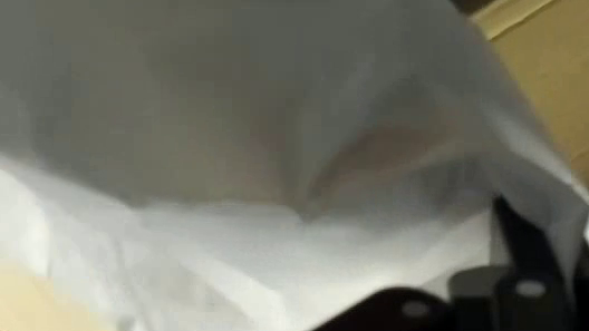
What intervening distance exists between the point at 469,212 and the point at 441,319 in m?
0.05

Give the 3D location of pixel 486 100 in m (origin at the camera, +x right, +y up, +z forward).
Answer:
(0.039, 0.013, 0.164)

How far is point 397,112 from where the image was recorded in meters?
0.17

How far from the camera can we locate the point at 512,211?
156mm

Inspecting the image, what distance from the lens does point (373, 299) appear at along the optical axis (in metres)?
0.12

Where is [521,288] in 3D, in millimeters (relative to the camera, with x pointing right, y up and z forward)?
(35, -19, 125)

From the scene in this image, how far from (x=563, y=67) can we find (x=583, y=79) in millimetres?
14

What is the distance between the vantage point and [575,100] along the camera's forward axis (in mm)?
443

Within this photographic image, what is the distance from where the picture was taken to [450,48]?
17.0 cm

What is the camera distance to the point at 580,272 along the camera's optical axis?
133 mm

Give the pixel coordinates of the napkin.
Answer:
(152, 48)

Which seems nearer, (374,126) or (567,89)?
(374,126)

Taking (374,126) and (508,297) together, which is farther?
(374,126)

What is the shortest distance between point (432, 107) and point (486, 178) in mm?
18

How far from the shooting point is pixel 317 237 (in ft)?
0.53

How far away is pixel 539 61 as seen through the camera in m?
0.44

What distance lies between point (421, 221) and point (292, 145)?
0.098 feet

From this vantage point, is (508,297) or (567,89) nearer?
(508,297)
